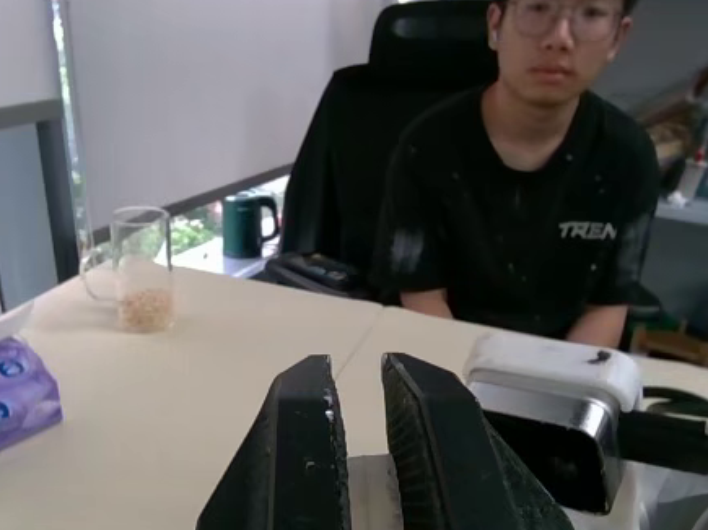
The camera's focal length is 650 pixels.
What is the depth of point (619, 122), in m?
0.938
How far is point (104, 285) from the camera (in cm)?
75.5
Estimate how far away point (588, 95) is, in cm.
93.0
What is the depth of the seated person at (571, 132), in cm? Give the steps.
True size ≈ 33.3 cm
Opposite edges: (433, 107), (654, 148)
Size in the image = √((654 - 433)² + (148 - 107)²) = 225 px
Distance from the camera = focal length · true size / size in the image = 650 · 33.3 / 225 = 96.2 cm
